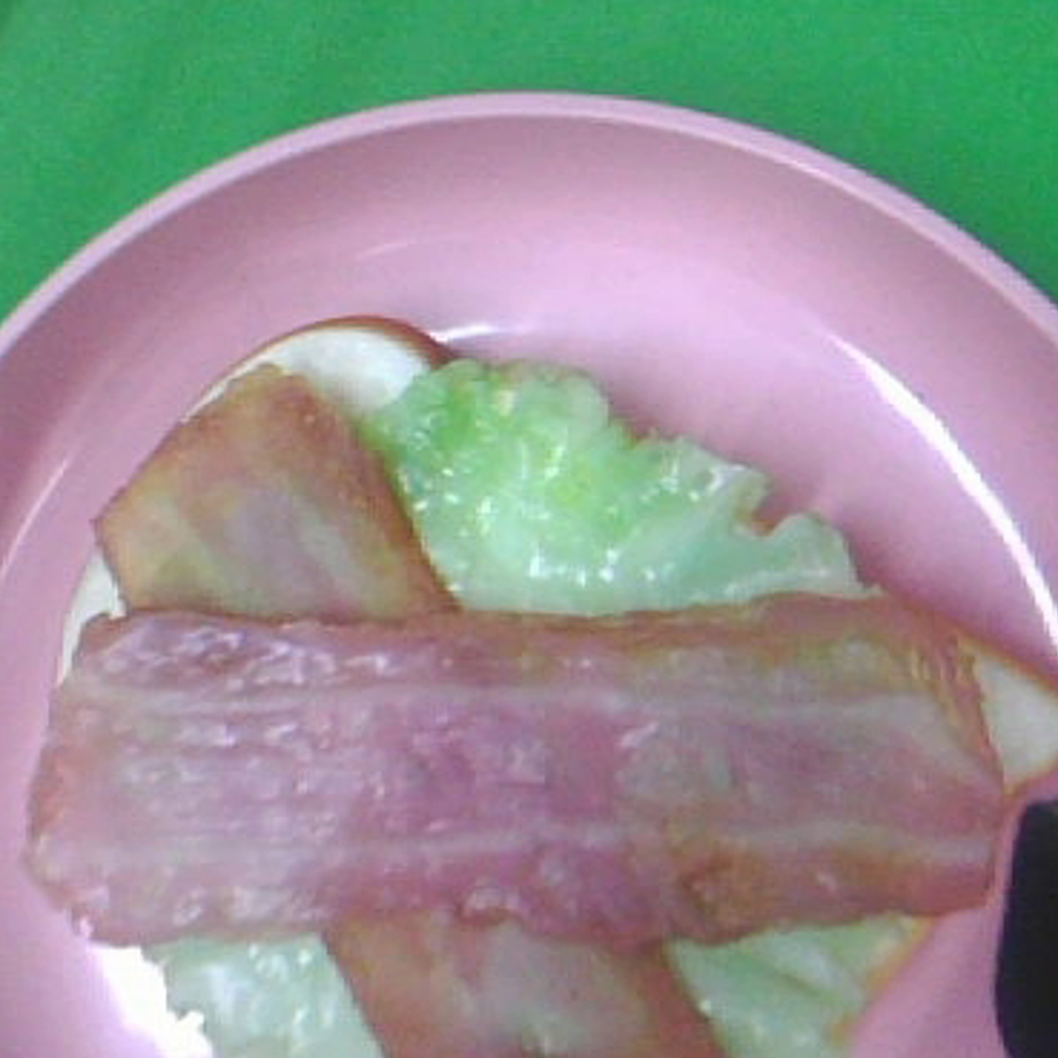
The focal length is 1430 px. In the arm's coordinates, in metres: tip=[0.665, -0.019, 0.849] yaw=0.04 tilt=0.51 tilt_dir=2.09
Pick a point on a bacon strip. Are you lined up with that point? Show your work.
Bacon strip: at (712, 769)
Where the gripper would land: (559, 831)
Error right in the image ≈ 0.020 m
Error up in the image ≈ 0.009 m
Image right, in the arm's axes = (cos(yaw), sin(yaw)) = (cos(0.04), sin(0.04)) = (0.999, 0.040)
Image up, in the arm's axes = (-sin(yaw), cos(yaw)) = (-0.040, 0.999)
Move = error right × image right + error up × image up = 0.020 × (0.999, 0.040) + 0.009 × (-0.040, 0.999) = (0.020, 0.010) m
Target = tip + move = (0.665, -0.019) + (0.020, 0.010) = (0.685, -0.009) m
Length of the move = √(0.020² + 0.010²) = 0.022 m
Lined up (within 0.02 m)? 0.022 ≥ 0.02, so no
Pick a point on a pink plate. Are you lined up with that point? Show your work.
Pink plate: at (769, 308)
Where the gripper would land: (559, 831)
Error right in the image ≈ 0.029 m
Error up in the image ≈ 0.075 m
Image right, in the arm's axes = (cos(yaw), sin(yaw)) = (cos(0.04), sin(0.04)) = (0.999, 0.040)
Image up, in the arm's axes = (-sin(yaw), cos(yaw)) = (-0.040, 0.999)
Move = error right × image right + error up × image up = 0.029 × (0.999, 0.040) + 0.075 × (-0.040, 0.999) = (0.026, 0.076) m
Target = tip + move = (0.665, -0.019) + (0.026, 0.076) = (0.691, 0.057) m
Length of the move = √(0.026² + 0.076²) = 0.080 m
Lined up (within 0.02 m)? 0.080 ≥ 0.02, so no
